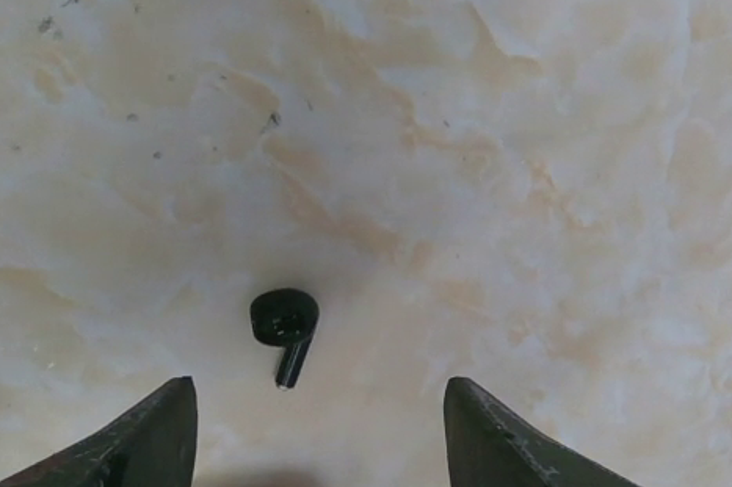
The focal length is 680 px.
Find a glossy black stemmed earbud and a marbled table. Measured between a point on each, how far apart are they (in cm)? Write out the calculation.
Glossy black stemmed earbud: at (282, 328), depth ≈ 17.8 cm
Marbled table: at (615, 152), depth ≈ 19.8 cm
Gap in the image plane ≈ 10.8 cm
Depth gap = 19.8 - 17.8 = 2.0 cm
Total distance = √(gap in the image plane² + depth gap²) = √(10.8² + 2.0²) = 11.0 cm
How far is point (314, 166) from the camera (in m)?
0.171
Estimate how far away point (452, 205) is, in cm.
18.8
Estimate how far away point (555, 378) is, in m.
0.229
